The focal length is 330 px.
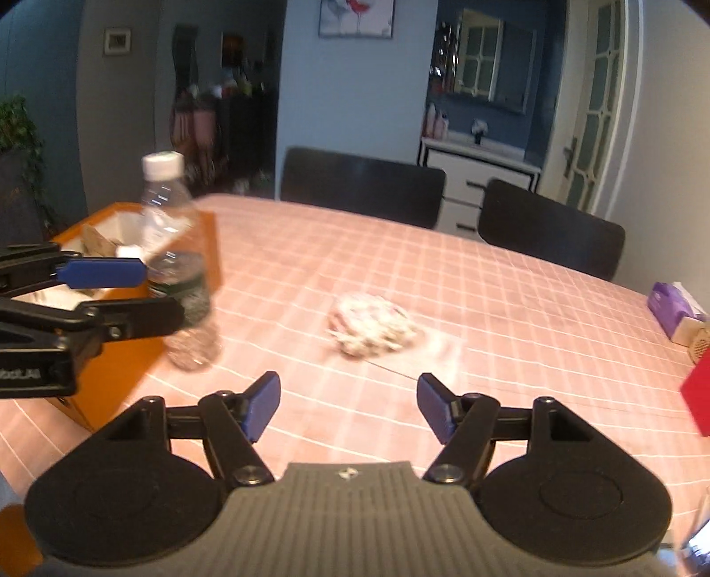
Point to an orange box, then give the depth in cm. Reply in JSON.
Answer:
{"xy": [132, 355], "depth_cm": 28.9}

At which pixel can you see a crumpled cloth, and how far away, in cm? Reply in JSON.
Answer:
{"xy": [372, 328], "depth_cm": 39.0}

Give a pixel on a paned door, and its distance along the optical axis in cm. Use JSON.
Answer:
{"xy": [595, 111], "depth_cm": 118.3}

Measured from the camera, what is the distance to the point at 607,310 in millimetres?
539

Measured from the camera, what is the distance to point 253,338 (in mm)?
397

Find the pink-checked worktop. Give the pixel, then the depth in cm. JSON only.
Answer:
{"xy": [443, 284], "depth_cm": 54.7}

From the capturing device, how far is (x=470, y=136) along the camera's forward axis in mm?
2174

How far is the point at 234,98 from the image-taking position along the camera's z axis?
257.6 cm

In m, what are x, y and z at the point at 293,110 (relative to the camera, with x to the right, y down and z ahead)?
(-0.374, -1.204, 1.858)

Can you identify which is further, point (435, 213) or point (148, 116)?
point (148, 116)

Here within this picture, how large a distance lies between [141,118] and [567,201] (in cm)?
304.8

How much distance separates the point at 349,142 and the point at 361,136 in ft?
0.290

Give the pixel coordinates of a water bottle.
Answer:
(177, 266)

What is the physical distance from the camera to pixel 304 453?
0.909ft

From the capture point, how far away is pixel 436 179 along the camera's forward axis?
29.41 inches

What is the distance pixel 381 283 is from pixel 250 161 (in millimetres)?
3189

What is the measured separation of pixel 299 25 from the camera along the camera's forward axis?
1517mm

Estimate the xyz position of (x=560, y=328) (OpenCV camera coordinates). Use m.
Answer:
(0.348, 0.050, 0.475)

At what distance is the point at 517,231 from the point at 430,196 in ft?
0.772

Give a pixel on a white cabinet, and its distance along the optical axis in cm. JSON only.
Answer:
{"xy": [479, 166], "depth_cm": 182.2}

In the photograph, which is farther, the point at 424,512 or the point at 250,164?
the point at 250,164

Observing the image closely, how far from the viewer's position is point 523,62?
1741 mm

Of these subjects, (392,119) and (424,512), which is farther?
(392,119)
